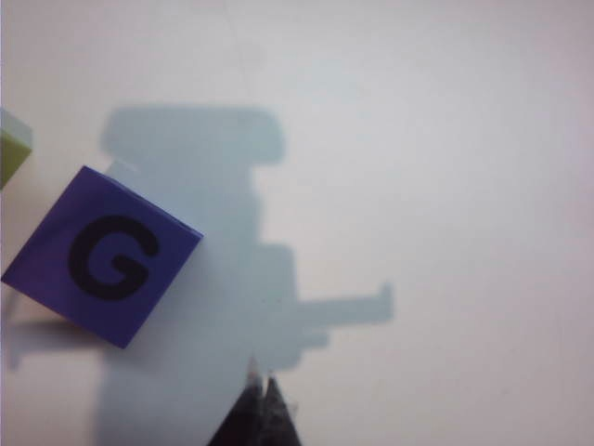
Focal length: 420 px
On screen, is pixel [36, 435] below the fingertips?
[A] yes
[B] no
[A] yes
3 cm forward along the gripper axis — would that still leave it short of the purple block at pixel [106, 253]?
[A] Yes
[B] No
[A] Yes
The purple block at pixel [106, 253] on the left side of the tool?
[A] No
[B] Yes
[B] Yes
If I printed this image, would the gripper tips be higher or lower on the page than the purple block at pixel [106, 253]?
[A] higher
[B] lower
[B] lower
